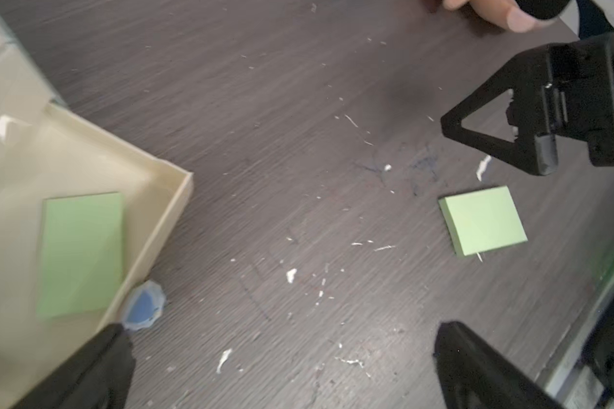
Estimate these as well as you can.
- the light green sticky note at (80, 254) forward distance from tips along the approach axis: 12.1 cm.
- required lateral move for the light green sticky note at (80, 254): Left.
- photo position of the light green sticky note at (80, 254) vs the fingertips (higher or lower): Higher.
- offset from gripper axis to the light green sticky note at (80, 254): 14.4 cm left, 7.9 cm down.
